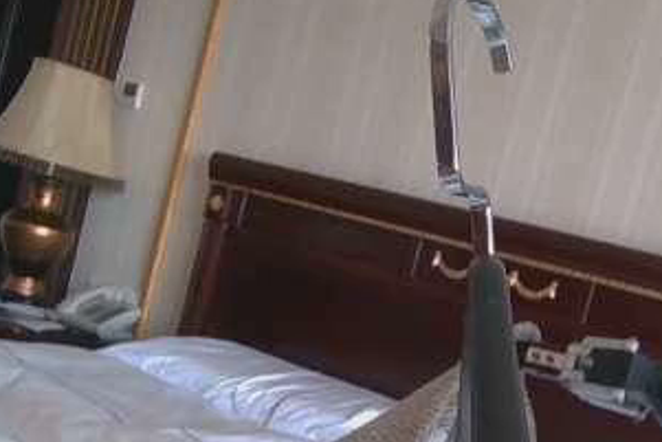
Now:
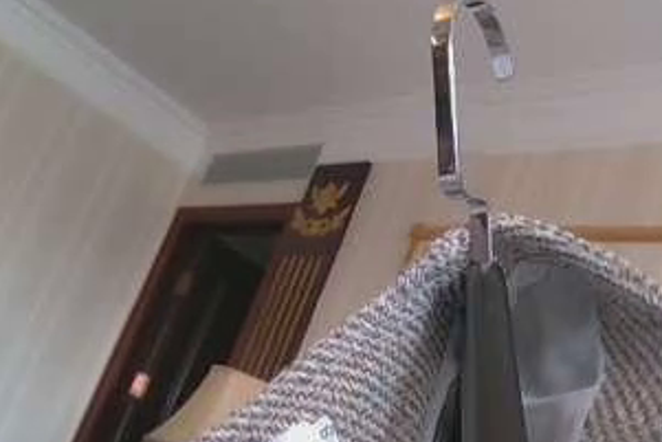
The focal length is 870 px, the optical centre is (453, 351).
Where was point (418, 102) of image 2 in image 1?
out of view
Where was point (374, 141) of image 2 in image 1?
out of view
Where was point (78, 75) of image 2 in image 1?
out of view
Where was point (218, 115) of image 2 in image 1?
out of view
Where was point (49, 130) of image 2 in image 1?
out of view
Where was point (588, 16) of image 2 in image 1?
out of view
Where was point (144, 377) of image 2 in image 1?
out of view
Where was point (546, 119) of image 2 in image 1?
out of view
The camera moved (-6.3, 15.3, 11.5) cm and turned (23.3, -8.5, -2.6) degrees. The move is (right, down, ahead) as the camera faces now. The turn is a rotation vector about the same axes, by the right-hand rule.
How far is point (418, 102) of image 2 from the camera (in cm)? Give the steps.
Same point in image 1: out of view, so can't triangulate
Estimated depth ≈ 318.1 cm
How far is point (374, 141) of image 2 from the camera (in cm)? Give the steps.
Same point in image 1: out of view, so can't triangulate
Estimated depth ≈ 326.1 cm
